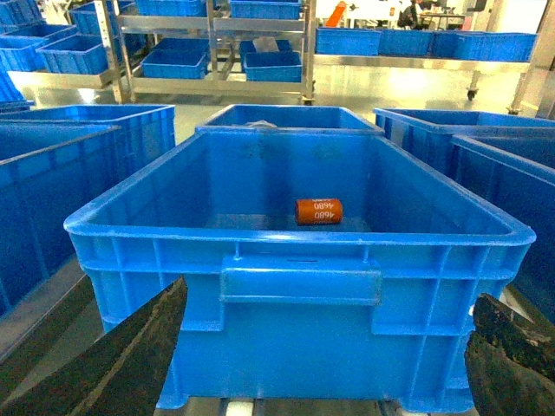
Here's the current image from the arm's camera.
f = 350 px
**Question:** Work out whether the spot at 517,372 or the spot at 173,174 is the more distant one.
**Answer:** The spot at 173,174

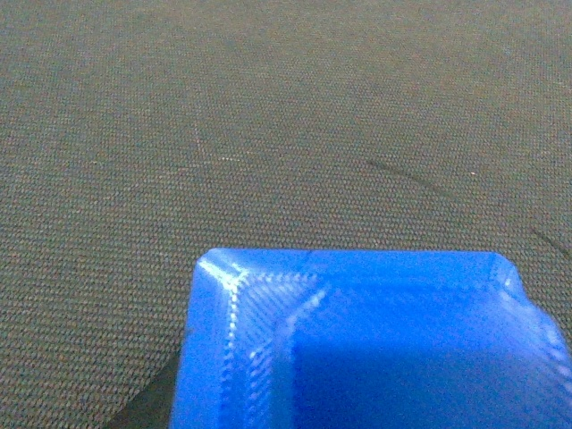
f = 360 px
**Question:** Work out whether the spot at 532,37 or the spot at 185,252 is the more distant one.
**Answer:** The spot at 532,37

